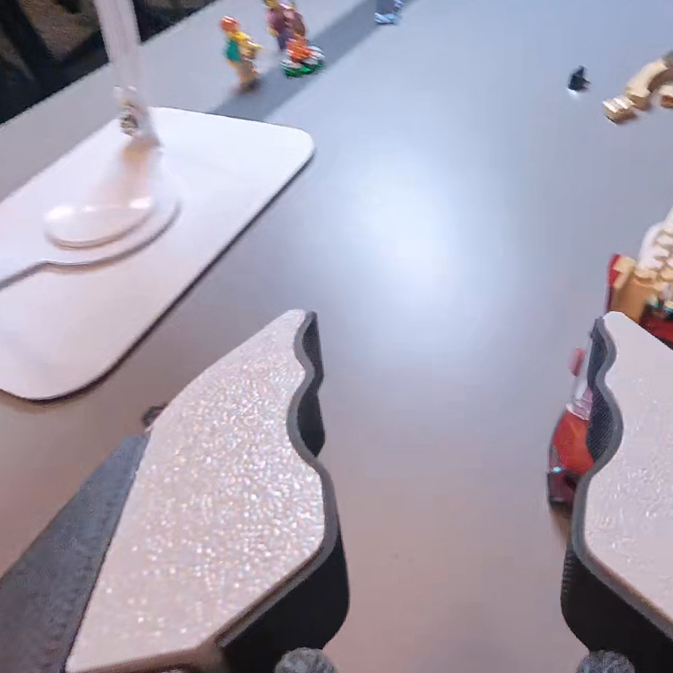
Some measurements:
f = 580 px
Input: What's the camera depth reading for point (x=173, y=467) (cm)? Answer in JSON.
Output: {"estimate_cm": 9.0}
Input: Of the two, point (x=370, y=172) and point (x=496, y=243), which is closest to the camera? Answer in JSON.
Output: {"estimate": "point (x=496, y=243)"}
Input: Camera-to-point (x=246, y=519) range (cm)? Answer in JSON.
Output: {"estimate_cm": 7.9}
Input: Now find how far point (x=370, y=172) is from point (x=74, y=109). Use cm. Answer in JSON.
Output: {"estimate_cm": 26.6}
Input: Distance of point (x=331, y=315) from the lens (cm)? Answer in JSON.
Output: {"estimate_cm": 28.9}
Input: What distance is point (x=187, y=524) from the camera at (cm)? Answer in JSON.
Output: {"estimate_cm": 8.0}
Input: How far off is point (x=74, y=109) from whoever took this picture (cm)? Answer in JSON.
Output: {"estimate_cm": 50.2}
